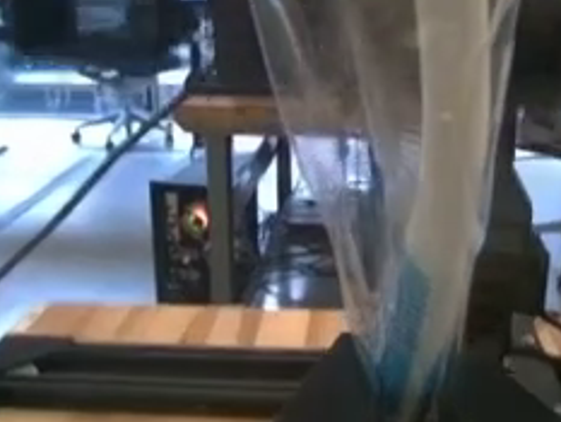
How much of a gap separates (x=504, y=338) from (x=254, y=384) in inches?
7.46

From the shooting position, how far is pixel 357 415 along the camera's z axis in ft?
0.259

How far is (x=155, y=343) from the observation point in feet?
2.149

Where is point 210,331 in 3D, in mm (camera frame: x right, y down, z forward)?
(-62, 109, 711)

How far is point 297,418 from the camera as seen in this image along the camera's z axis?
77mm

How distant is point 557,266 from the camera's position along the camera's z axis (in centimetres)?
288.6

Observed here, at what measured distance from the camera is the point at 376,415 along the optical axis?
0.272 feet

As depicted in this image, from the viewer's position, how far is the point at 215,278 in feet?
6.458

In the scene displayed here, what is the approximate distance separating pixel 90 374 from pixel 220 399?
108 millimetres

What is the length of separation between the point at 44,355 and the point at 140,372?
0.270ft

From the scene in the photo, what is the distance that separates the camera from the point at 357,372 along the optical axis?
0.091 metres

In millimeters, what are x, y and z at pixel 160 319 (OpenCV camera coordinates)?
(-111, 101, 736)

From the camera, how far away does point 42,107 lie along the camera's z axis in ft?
15.739

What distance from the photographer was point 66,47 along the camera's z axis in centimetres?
16.9

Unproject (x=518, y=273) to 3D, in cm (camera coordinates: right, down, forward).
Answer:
(16.3, 4.3, 52.4)
